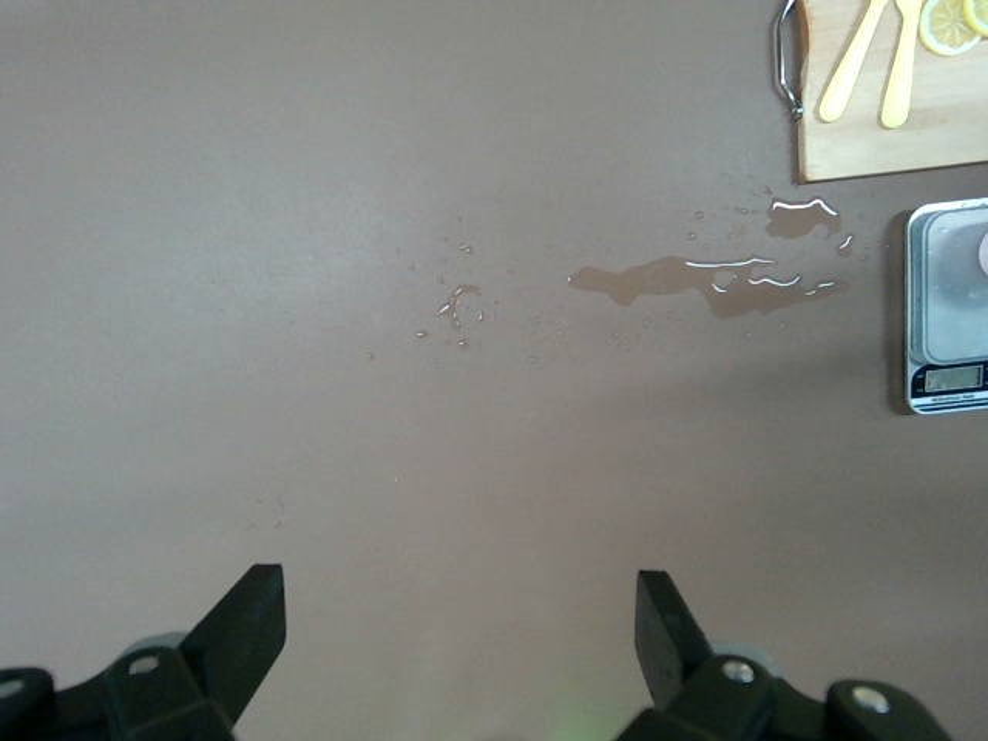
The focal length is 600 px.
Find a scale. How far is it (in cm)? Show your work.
Pixel: (945, 232)
Edges: (947, 203), (947, 411)
Size in the image = 411 - 203 = 208 px
Real size ~ 20.1 cm
Distance = focal length * real size / size in the image = 600 * 20.1 / 208 = 58.0 cm
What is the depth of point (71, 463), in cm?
63.7
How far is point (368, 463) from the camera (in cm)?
63.2
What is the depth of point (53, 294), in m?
0.605
